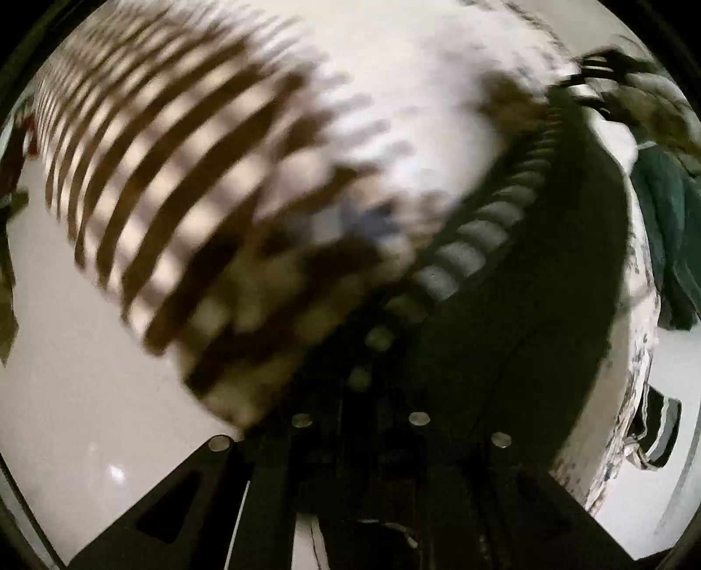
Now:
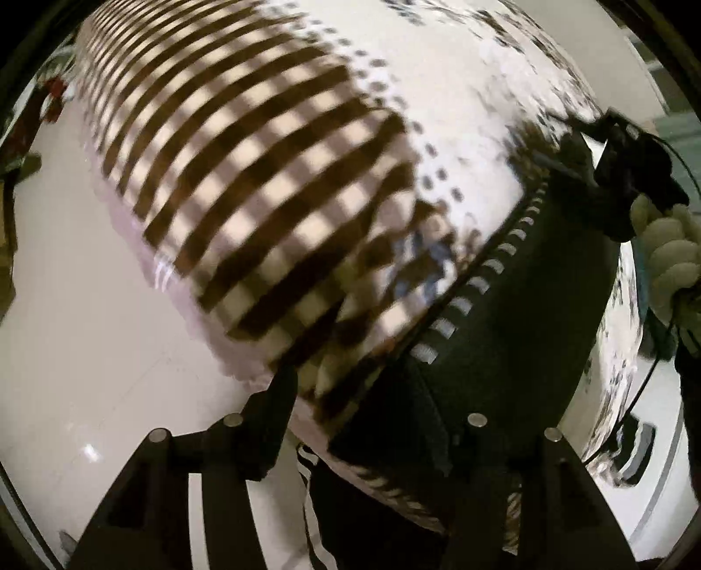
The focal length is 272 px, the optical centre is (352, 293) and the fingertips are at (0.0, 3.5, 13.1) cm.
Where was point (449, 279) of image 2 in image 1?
[401, 260]
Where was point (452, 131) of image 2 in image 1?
[392, 79]
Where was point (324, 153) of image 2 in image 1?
[210, 132]
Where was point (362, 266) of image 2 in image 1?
[259, 256]
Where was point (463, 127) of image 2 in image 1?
[409, 77]
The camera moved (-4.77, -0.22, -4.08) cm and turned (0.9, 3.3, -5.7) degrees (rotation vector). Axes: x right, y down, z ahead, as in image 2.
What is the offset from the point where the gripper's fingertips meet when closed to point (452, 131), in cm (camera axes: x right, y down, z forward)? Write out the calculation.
Match in image 1: (392, 79)
Lens distortion: too large to triangulate
Depth ≈ 17.3 cm
Right of the camera ≈ 7.8 cm
Down from the camera ≈ -12.6 cm
Offset = (right, down, depth) − fingertips = (7.8, -12.6, 17.3) − (0.0, 3.5, 13.1) = (7.8, -16.1, 4.2) cm
Would closing now pinch that exact spot? no
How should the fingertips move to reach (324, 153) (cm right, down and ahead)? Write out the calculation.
Match in image 1: (210, 132)
Lens distortion: too large to triangulate
Depth ≈ 13.6 cm
Right of the camera ≈ -1.5 cm
Down from the camera ≈ -7.8 cm
Offset = (right, down, depth) − fingertips = (-1.5, -7.8, 13.6) − (0.0, 3.5, 13.1) = (-1.5, -11.3, 0.5) cm
Would closing now pinch that exact spot? no
